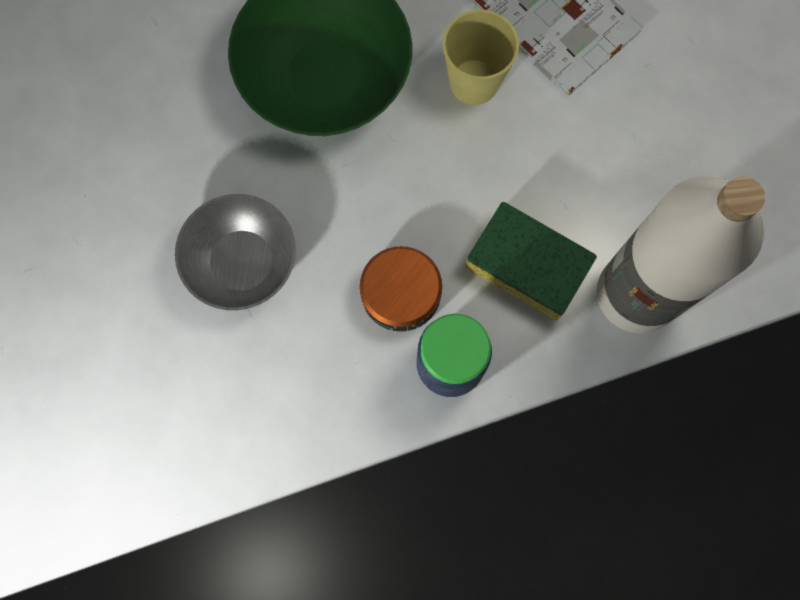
The spot at column 255, row 236 lies at roughly ninety-nine centimetres from the camera.
The distance between the lens and the bowl at column 235, row 252 is ninety-eight centimetres.
The difference in camera distance, the spot at column 601, row 1 minus the bottle at column 683, row 252, is thirty-one centimetres.
Between the spot at column 418, row 126 and the jar at column 453, row 355, the object deeper in the scene is the spot at column 418, row 126.
From the viewpoint of this photo, the sponge at column 530, row 261 is ninety-five centimetres away.
A string stretched from the sponge at column 530, row 261 to the bottle at column 683, row 252 would measure twenty-four centimetres.
The spot at column 287, row 143 lies at roughly one hundred two centimetres from the camera.
Of the spot at column 652, row 367 and the spot at column 332, row 39, nearest the camera position is the spot at column 332, row 39.
